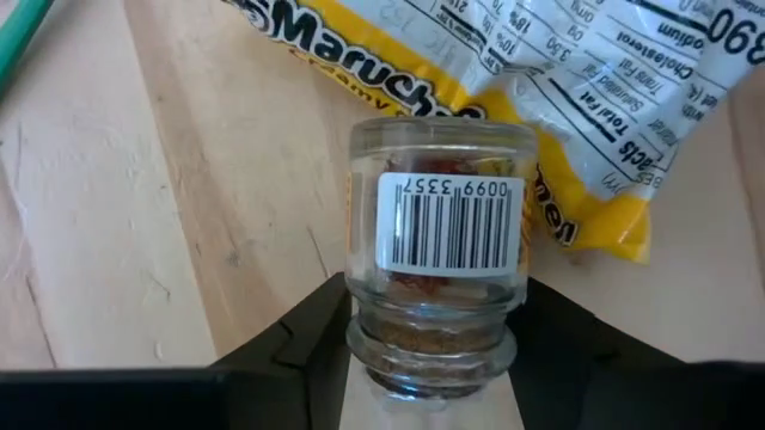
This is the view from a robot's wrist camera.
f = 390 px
Input: Give the position of the turquoise handle in the camera frame (x right, y down, z forward), in cm.
Output: (-9.6, -5.0, 10.2)
Input: If the camera's axes are x right, y down, z forward, what are the coordinates of the jar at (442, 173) relative to the camera, in cm?
Output: (1.0, -0.8, 7.1)
